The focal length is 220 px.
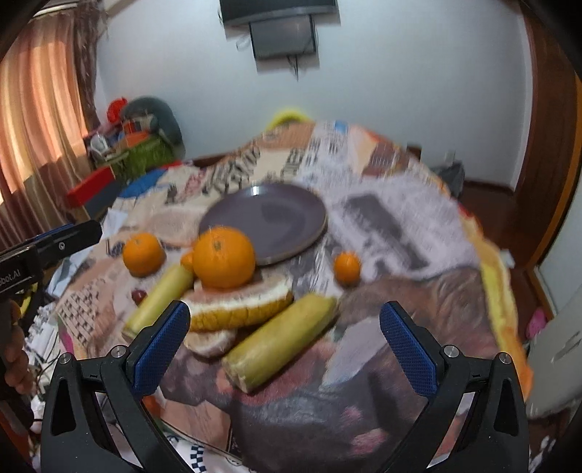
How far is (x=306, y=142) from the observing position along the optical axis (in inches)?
24.23

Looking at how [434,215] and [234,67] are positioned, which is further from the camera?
[234,67]

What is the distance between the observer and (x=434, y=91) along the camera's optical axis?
3.387ft

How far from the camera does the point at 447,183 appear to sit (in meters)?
1.12

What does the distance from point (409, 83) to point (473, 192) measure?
1050 mm

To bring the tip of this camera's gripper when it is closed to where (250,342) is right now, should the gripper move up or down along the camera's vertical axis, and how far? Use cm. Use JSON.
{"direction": "down", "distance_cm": 4.2}

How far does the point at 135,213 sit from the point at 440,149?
74.53 inches

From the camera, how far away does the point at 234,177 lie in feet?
1.78

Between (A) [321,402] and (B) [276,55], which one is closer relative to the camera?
(A) [321,402]

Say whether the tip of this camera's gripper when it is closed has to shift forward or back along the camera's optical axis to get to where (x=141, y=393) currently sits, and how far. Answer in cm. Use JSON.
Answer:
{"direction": "back", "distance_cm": 7.5}

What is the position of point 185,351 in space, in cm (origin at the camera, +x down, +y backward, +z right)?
(10.6, -18.3, -9.5)

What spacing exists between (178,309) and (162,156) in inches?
70.69

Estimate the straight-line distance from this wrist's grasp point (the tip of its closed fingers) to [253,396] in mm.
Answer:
92

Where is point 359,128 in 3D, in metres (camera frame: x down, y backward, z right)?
(-0.378, -0.662, 0.253)

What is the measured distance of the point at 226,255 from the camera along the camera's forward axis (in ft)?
0.68

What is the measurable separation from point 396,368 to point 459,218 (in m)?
0.32

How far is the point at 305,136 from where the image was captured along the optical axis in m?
0.63

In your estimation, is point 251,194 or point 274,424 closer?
point 274,424

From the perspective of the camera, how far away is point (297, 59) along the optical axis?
109.6cm

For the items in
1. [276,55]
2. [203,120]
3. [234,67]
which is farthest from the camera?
[203,120]

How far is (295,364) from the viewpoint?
6.59 inches

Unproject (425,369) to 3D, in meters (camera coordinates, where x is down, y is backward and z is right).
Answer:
(0.047, -0.061, 0.052)

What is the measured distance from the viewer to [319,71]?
44.64 inches

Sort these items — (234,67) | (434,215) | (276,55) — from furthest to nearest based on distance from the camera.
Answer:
(234,67) → (276,55) → (434,215)

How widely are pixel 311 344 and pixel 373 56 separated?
63.20 inches

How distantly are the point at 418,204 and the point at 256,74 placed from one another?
4.659 feet

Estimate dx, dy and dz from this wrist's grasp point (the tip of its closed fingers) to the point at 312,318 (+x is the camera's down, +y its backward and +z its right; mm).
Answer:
(27, -49, 22)
